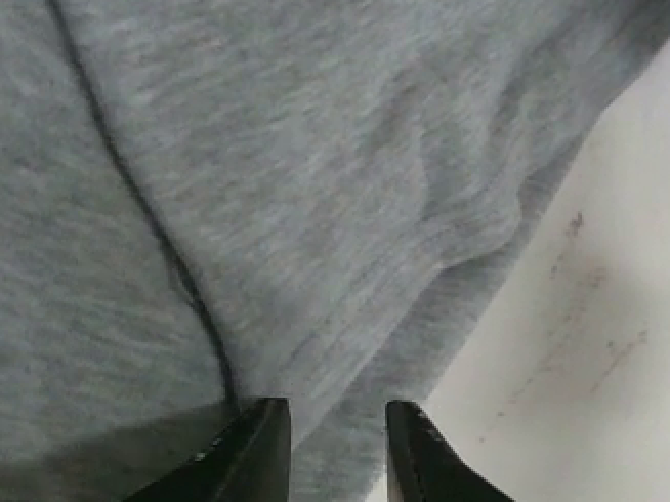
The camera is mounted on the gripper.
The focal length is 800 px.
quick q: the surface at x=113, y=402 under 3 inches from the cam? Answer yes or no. no
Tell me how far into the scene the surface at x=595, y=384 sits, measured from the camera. 11.9 inches
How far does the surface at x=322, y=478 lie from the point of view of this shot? 6.9 inches
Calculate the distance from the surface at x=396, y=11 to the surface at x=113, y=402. 3.9 inches
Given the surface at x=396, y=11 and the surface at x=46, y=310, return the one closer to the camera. the surface at x=46, y=310
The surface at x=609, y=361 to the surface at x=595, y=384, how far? 0.5 inches
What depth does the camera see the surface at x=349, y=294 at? 6.8 inches
